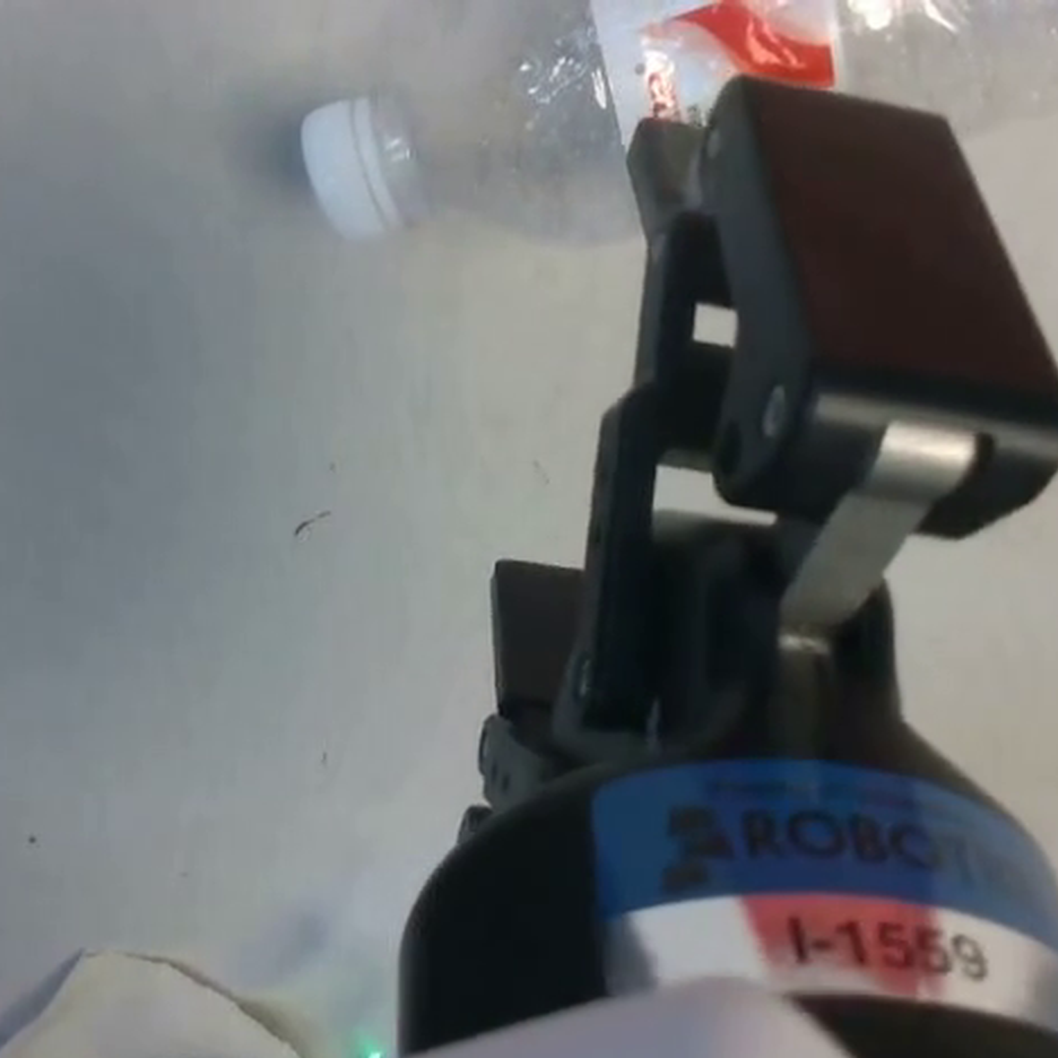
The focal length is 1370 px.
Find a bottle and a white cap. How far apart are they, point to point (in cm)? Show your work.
Bottle: pixel (509, 102), depth ≈ 30.6 cm
White cap: pixel (342, 148), depth ≈ 32.4 cm
Difference across the image ≈ 3.9 cm
Depth difference = 32.4 − 30.6 = 1.8 cm
Straight-line distance = √(difference across the image² + depth difference²) = √(3.9² + 1.8²) = 4.3 cm
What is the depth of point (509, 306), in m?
0.403
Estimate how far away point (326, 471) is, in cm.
44.4
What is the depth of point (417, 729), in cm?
53.4
